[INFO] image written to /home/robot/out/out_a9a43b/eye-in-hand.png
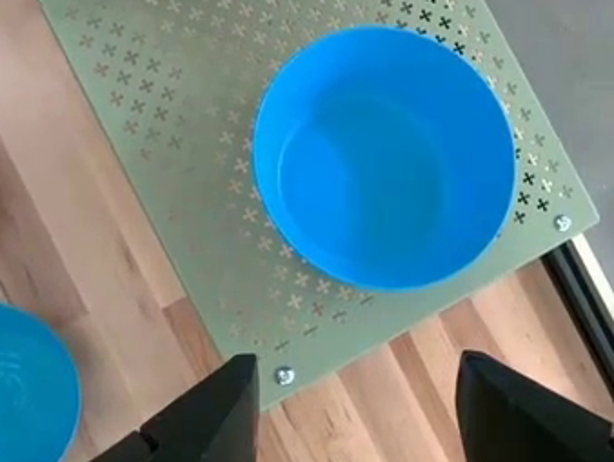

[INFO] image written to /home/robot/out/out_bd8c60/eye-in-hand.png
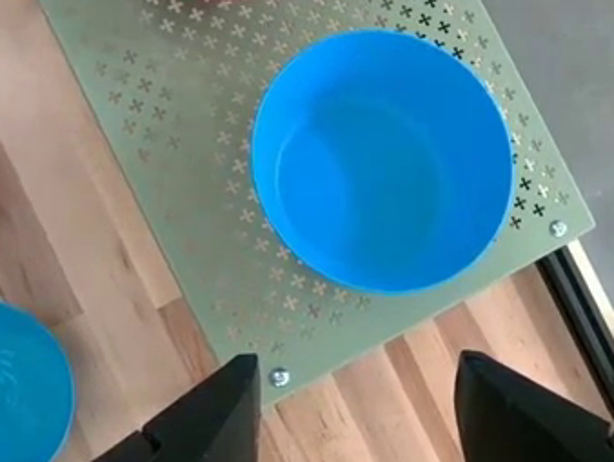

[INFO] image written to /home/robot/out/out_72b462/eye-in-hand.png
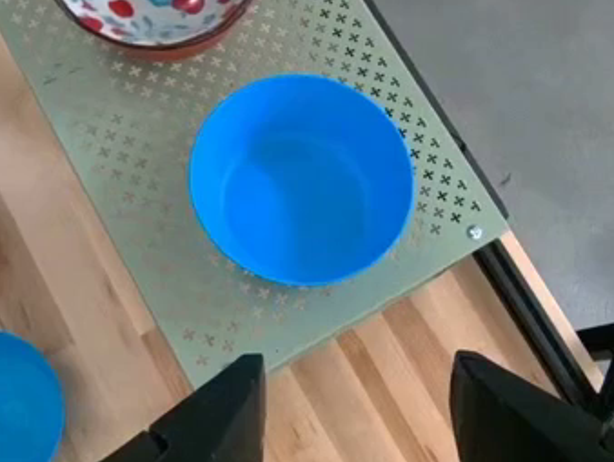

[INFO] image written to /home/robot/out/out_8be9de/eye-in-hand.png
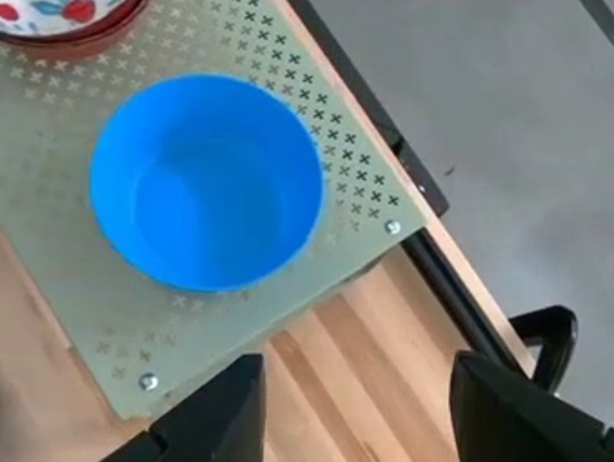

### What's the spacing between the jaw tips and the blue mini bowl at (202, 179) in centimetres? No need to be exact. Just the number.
26

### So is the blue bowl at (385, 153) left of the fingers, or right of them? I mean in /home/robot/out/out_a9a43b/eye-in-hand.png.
right

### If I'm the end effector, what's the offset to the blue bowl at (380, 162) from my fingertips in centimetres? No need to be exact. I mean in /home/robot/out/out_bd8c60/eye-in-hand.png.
3 to the right, 0 up and 21 forward

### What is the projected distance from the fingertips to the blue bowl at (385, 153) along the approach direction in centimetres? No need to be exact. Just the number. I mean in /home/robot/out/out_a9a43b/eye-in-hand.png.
21

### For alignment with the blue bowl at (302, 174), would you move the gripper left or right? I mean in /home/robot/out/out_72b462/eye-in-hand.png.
left

